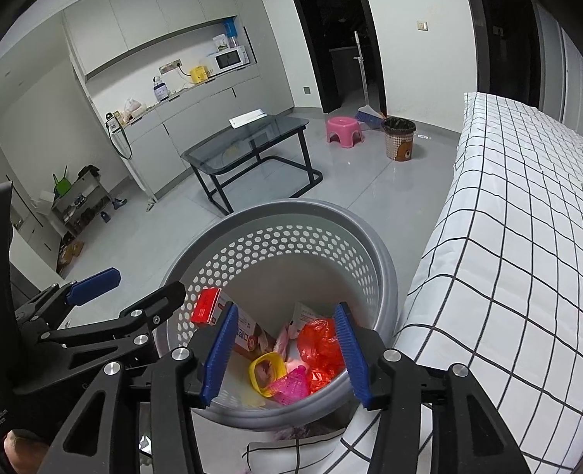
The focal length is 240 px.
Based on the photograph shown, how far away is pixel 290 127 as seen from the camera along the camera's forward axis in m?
1.29

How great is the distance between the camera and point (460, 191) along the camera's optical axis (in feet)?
0.75

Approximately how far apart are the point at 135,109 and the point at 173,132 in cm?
47.4

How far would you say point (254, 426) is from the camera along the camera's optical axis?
13.1 cm

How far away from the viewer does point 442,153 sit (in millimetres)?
1547

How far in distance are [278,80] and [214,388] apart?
121.38 inches

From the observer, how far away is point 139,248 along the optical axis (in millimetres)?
1623

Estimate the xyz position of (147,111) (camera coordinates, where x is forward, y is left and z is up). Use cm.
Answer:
(163.9, 127.8, 116.2)

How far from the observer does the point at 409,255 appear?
3.380 feet

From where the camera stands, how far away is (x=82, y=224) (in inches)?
92.52

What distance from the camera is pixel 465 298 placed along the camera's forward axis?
139 mm

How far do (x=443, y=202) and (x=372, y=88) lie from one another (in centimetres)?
161.6

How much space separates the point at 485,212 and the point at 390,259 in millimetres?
121

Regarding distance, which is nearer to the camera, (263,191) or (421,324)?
(421,324)

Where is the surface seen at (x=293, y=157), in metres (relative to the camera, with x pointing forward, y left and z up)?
(1.892, -0.016, 0.653)

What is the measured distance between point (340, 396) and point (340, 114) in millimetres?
2802

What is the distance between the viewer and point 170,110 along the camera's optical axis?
1.76 metres

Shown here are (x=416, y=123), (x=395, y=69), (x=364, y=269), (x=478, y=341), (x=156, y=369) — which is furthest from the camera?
(x=416, y=123)

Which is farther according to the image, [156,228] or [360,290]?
[156,228]

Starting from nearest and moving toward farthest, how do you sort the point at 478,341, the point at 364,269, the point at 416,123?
the point at 478,341 → the point at 364,269 → the point at 416,123

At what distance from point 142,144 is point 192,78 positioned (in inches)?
36.62

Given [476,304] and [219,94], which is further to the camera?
[219,94]

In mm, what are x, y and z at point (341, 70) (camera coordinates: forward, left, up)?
(2427, -629, 2102)
